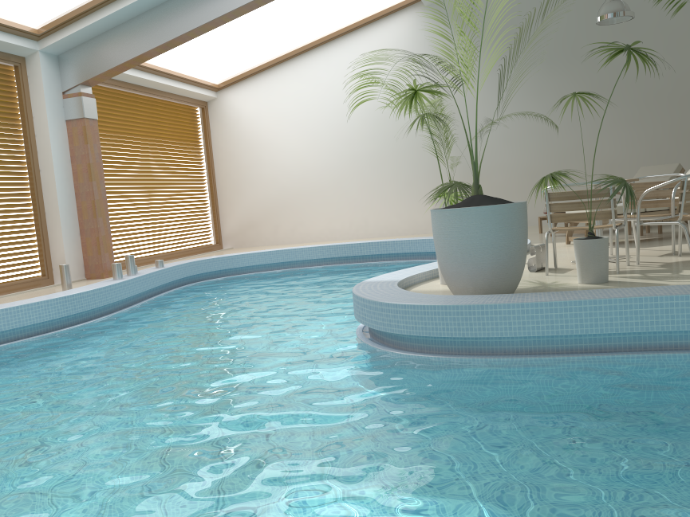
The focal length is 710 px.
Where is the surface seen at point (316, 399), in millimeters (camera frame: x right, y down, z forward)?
(-151, 739, 3686)

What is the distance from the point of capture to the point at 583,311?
408 cm

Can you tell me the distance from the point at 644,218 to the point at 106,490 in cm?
555

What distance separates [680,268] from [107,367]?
4.41 m

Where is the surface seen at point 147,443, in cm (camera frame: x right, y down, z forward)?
(-90, 85, 319)

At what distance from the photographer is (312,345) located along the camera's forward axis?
16.8ft

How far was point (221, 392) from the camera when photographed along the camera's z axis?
13.1 feet

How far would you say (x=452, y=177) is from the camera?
1320 cm

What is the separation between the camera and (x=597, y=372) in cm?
375

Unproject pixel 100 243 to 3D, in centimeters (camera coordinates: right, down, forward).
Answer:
(-335, -21, 963)

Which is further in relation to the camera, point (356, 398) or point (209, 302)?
point (209, 302)

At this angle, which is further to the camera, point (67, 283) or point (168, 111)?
point (168, 111)

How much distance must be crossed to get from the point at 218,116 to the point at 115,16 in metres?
5.39

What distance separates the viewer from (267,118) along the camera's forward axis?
1402cm

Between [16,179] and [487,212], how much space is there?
7.03 meters

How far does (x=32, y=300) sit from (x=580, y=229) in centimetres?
507

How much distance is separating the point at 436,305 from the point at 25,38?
23.5 ft

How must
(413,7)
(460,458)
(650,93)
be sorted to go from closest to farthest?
(460,458), (650,93), (413,7)

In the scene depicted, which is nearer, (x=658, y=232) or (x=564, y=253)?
(x=564, y=253)

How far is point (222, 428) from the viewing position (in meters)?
3.33

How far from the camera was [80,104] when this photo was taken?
372 inches

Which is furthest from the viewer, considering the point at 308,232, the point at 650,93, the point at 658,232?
the point at 308,232

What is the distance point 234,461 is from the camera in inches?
113
